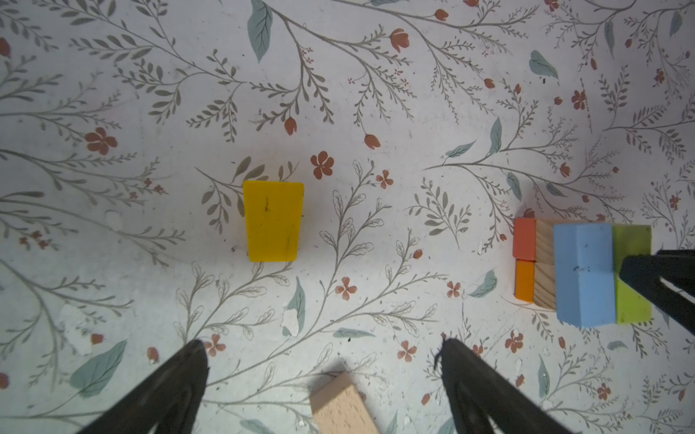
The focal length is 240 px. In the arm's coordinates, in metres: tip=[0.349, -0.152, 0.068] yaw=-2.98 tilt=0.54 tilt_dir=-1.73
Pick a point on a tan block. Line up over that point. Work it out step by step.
Tan block: at (338, 410)
Where the gripper would land: (306, 302)
Gap right in the image ≈ 0.019 m
Gap up in the image ≈ -0.058 m
Image right, in the arm's axes = (cos(yaw), sin(yaw)) = (cos(-2.98), sin(-2.98)) = (-0.987, -0.161)
Image up, in the arm's axes = (-sin(yaw), cos(yaw)) = (0.161, -0.987)
Move = gap right · image right + gap up · image up = 0.019 · (-0.987, -0.161) + (-0.058) · (0.161, -0.987) = (-0.028, 0.054) m
Target = tip + move = (0.349, -0.152) + (-0.028, 0.054) = (0.321, -0.098) m
Length of the move = √((-0.028)² + 0.054²) = 0.061 m
Lined up before moving (within 0.02 m)? 0.061 ≥ 0.02, so no
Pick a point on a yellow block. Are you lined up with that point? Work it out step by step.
Yellow block: at (273, 201)
Where the gripper would land: (306, 302)
Gap right in the image ≈ -0.021 m
Gap up in the image ≈ 0.059 m
Image right, in the arm's axes = (cos(yaw), sin(yaw)) = (cos(-2.98), sin(-2.98)) = (-0.987, -0.161)
Image up, in the arm's axes = (-sin(yaw), cos(yaw)) = (0.161, -0.987)
Move = gap right · image right + gap up · image up = -0.021 · (-0.987, -0.161) + 0.059 · (0.161, -0.987) = (0.030, -0.055) m
Target = tip + move = (0.349, -0.152) + (0.030, -0.055) = (0.379, -0.207) m
Length of the move = √(0.030² + (-0.055)²) = 0.063 m
Lined up (within 0.02 m)? 0.063 ≥ 0.02, so no
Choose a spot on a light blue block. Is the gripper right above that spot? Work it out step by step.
Light blue block: at (585, 277)
Where the gripper would land: (306, 302)
Gap right in the image ≈ 0.169 m
Gap up in the image ≈ 0.016 m
Image right, in the arm's axes = (cos(yaw), sin(yaw)) = (cos(-2.98), sin(-2.98)) = (-0.987, -0.161)
Image up, in the arm's axes = (-sin(yaw), cos(yaw)) = (0.161, -0.987)
Move = gap right · image right + gap up · image up = 0.169 · (-0.987, -0.161) + 0.016 · (0.161, -0.987) = (-0.164, -0.043) m
Target = tip + move = (0.349, -0.152) + (-0.164, -0.043) = (0.185, -0.195) m
Length of the move = √((-0.164)² + (-0.043)²) = 0.170 m
Lined up (within 0.02 m)? 0.170 ≥ 0.02, so no
